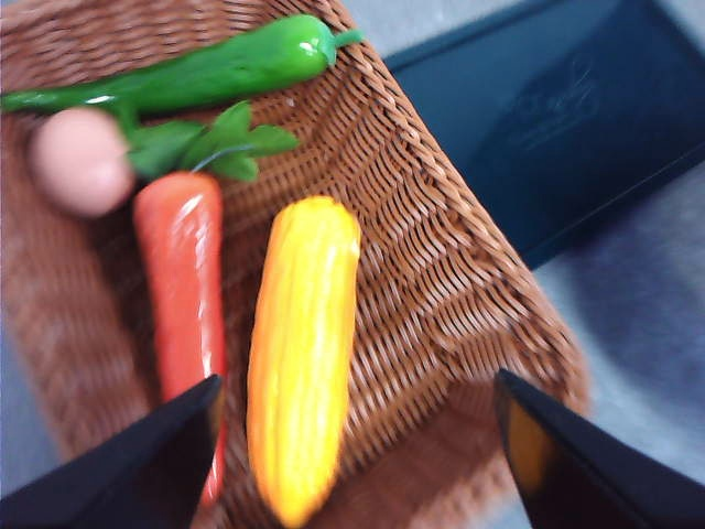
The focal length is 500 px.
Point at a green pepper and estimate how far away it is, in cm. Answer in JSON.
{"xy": [199, 72], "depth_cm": 25.7}
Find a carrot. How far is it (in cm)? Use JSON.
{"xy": [182, 281], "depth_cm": 22.4}
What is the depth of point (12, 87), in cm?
24.8
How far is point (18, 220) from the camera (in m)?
0.21
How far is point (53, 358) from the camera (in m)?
0.19
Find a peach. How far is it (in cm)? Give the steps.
Pixel: (80, 160)
Edge pixels: (57, 114), (106, 212)
Size in pixels = √((106 − 57)² + (212 − 114)²) = 110 px
True size ≈ 5.0 cm
Distance from the camera = focal length × true size ÷ size in pixels = 500 × 5.0 ÷ 110 = 22.7 cm
